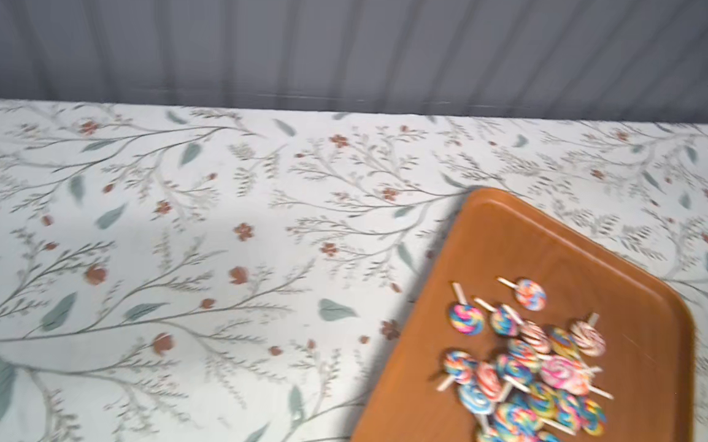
what depth is the point at (338, 257) at
(in centimeters) Leave out the unit.
Answer:
35.3
Please identify which of the point at (234, 86) and the point at (203, 207) is nearest the camera.
Answer:
point at (203, 207)
How far is the point at (645, 353) from me, looking through this camera (centimeters)? Leave out the unit.
Answer:
37.7
Camera-to-point at (661, 404) range (centimeters)? Leave out the unit.
Answer:
35.2
Distance, the point at (203, 207) to the point at (661, 404) (centimeters)? Leave out the unit.
Answer:
40.2
